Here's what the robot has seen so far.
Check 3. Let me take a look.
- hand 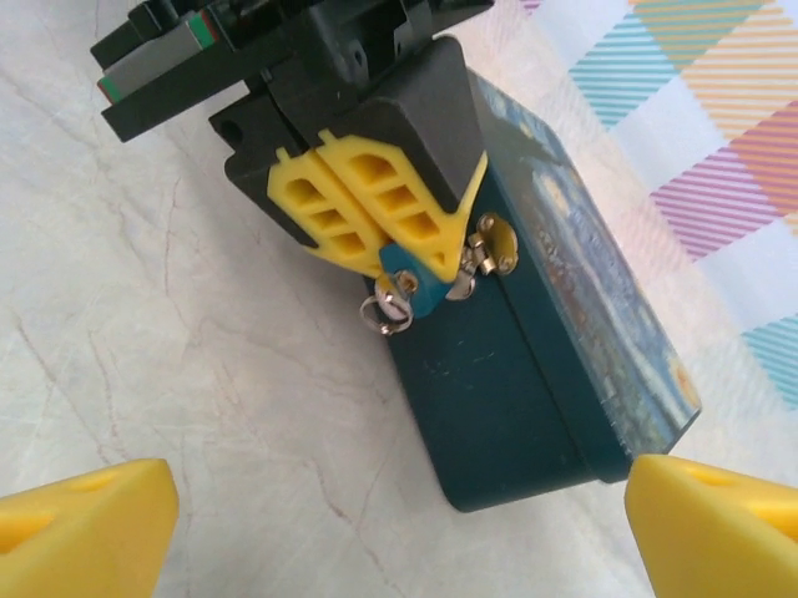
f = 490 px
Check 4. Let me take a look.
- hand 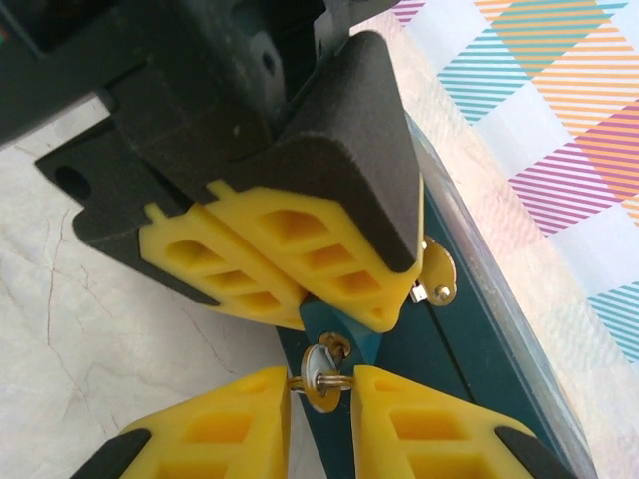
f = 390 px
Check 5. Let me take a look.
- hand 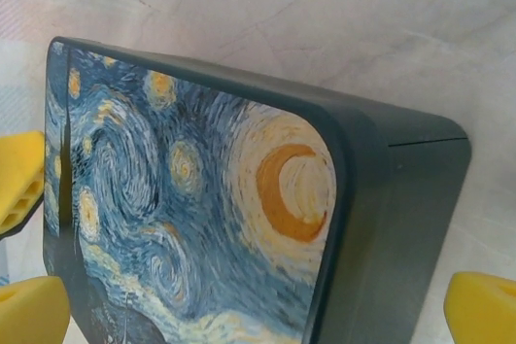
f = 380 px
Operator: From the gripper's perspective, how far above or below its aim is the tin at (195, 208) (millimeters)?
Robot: up 14
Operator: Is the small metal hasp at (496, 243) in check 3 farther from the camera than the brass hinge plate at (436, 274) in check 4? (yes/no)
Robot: yes
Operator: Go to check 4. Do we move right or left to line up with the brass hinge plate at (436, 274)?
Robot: right
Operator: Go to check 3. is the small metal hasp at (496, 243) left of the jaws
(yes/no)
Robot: no
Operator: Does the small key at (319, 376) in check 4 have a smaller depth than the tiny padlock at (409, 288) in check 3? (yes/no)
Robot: yes
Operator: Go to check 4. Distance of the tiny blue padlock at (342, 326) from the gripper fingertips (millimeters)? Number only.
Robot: 15
